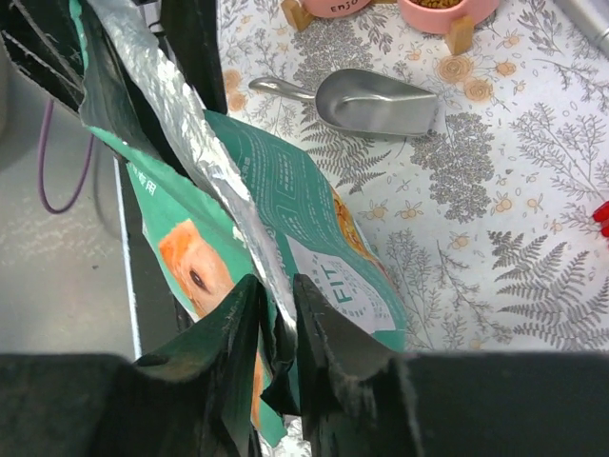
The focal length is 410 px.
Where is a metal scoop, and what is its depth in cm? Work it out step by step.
Position in the image: (367, 104)
Opposite edges: (334, 127), (349, 68)
Apparent size = √((349 − 334)² + (127 − 68)²) = 61 px
Physical size ≈ 7.1 cm
Distance = focal length × physical size ÷ apparent size = 410 × 7.1 ÷ 61 = 47.7 cm
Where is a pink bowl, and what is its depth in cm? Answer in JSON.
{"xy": [429, 19], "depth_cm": 47.4}
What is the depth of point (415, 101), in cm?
48.0
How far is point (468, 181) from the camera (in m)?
0.451
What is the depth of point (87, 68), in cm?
18.2
